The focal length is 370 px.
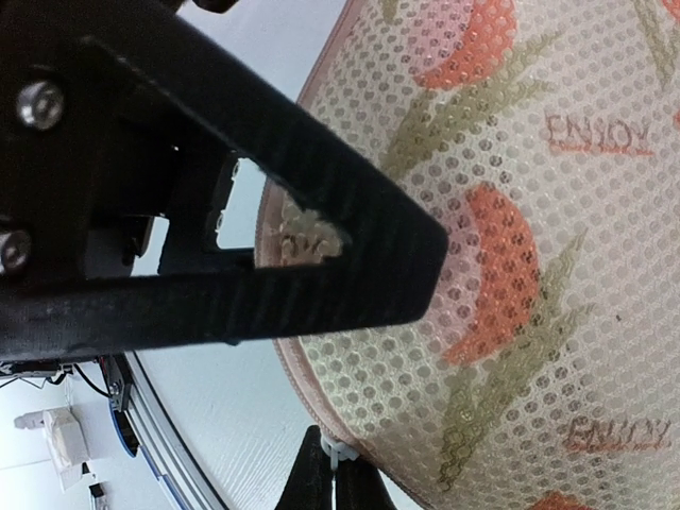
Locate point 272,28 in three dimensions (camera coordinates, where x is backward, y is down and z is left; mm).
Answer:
(-210, -153, 40)

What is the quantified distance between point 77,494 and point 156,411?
1.256 meters

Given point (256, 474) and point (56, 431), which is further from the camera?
point (56, 431)

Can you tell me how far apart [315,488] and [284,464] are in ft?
0.552

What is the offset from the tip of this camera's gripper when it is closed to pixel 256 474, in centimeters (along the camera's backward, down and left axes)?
(-13.0, 10.4, 5.5)

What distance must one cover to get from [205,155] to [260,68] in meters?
0.137

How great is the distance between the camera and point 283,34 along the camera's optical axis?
0.666 feet

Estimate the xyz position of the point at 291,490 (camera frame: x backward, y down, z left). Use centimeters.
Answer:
(-6.3, 4.7, 0.8)

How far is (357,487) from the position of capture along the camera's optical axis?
6.3cm

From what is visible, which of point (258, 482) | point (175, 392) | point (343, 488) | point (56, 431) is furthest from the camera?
point (56, 431)

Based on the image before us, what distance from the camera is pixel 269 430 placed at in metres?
0.213

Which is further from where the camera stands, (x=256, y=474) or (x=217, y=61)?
(x=256, y=474)

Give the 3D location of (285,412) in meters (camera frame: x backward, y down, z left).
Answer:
(-0.203, 0.093, 0.028)

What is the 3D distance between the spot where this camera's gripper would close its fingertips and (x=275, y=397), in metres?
0.123

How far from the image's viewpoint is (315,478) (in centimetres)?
6.7

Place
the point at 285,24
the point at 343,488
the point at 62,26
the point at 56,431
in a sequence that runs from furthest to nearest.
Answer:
1. the point at 56,431
2. the point at 285,24
3. the point at 343,488
4. the point at 62,26

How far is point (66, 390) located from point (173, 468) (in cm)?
55.5

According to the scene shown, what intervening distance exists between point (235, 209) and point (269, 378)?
0.108 meters

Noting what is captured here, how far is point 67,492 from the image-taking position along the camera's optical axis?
36.69 inches

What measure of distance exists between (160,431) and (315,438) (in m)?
0.299

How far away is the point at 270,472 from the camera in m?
0.214

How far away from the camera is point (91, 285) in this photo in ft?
0.146

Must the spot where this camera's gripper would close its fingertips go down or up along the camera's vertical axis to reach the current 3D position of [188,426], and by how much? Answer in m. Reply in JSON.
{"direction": "down", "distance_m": 0.100}

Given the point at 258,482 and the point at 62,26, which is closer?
the point at 62,26

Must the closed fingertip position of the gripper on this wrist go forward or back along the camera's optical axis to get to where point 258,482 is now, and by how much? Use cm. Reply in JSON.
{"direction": "forward", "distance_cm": 12.9}

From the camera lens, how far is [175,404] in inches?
11.64

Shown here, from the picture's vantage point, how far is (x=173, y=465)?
11.37 inches
